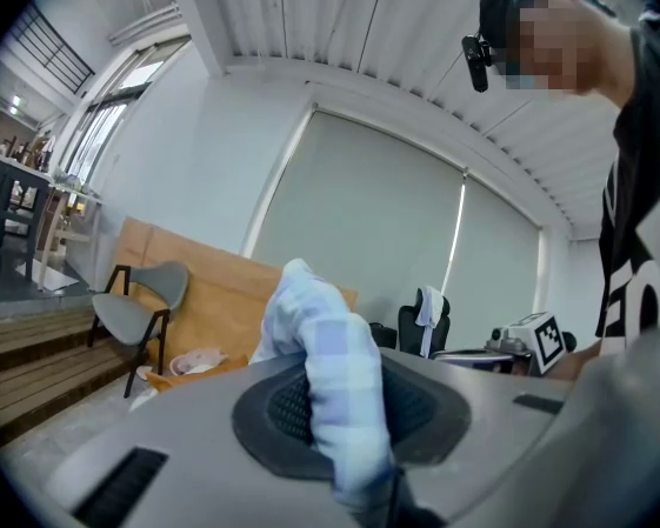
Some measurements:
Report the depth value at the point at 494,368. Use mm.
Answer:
146 millimeters
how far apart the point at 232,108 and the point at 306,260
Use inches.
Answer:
60.4 inches
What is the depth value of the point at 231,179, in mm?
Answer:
1160 millimeters
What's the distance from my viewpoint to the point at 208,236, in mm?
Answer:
1135 millimeters
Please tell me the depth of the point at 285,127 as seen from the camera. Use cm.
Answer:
120.2 centimeters
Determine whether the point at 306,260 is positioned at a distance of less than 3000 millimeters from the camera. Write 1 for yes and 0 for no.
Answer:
1
